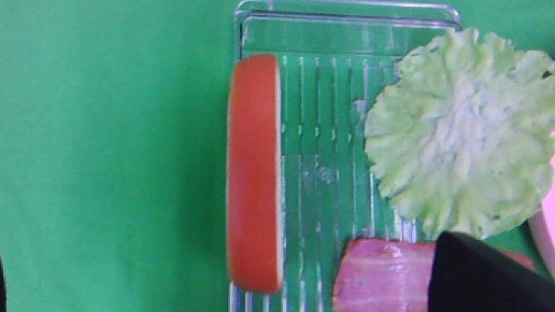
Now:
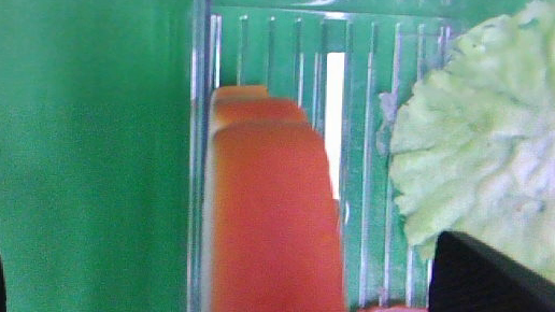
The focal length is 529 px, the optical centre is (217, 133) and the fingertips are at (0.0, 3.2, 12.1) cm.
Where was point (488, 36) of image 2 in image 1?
[415, 60]
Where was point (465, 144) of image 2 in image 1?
[410, 128]
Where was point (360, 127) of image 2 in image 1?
[344, 123]
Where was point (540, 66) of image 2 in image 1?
[443, 72]
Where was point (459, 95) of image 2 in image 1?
[403, 98]
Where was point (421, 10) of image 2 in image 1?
[378, 51]
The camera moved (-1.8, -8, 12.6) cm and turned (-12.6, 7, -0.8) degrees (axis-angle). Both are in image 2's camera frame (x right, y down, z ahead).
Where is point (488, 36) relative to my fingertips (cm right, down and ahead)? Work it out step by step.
In image 1: (415, 60)
Lens distortion: small
Corrected for the turn = (415, 60) rotated by (12.6, -7, 0.8) degrees = (354, -57)
Parallax in x = 354 - 488 = -134 px
Pixels from centre = 354 - 217 = 137 px
Depth = (focal length * move right - pixels from centre * move ahead) / parallax = (529 * (-1.8) - 137 * 12.6) / (-134) = (-952.2 - 1726.2) / (-134) = -2678.4 / (-134) = 20.0 cm
Right of the camera ≈ 10.1 cm
Down from the camera ≈ -3.6 cm
From the fingertips = (right, down, depth) - fingertips = (10.1, -3.6, 20.0) - (0.0, 3.2, 12.1) = (10.1, -6.8, 7.9) cm
Between the fingers? no
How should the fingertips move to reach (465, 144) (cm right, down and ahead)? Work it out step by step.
In image 1: (410, 128)
Lens distortion: small
Corrected for the turn = (410, 128) rotated by (12.6, -7, 0.8) degrees = (344, 14)
Parallax in y = 14 - 144 = -130 px
Pixels from centre = 14 - 133 = -119 px
Depth = (focal length * move down - pixels from centre * move ahead) / parallax = (529 * (-8) - (-119) * 12.6) / (-130) = (-4232 - (-1499.4)) / (-130) = -2732.6 / (-130) = 21.0 cm
Right of the camera = (x - centre x) * depth / focal length = (465 - 217) * 21.0 / 529 = 9.8 cm
Down from the camera = (y - centre y) * depth / focal length = (144 - 133) * 21.0 / 529 = 0.4 cm
From the fingertips = (right, down, depth) - fingertips = (9.8, 0.4, 21.0) - (0.0, 3.2, 12.1) = (9.8, -2.8, 8.9) cm
Between the fingers? no
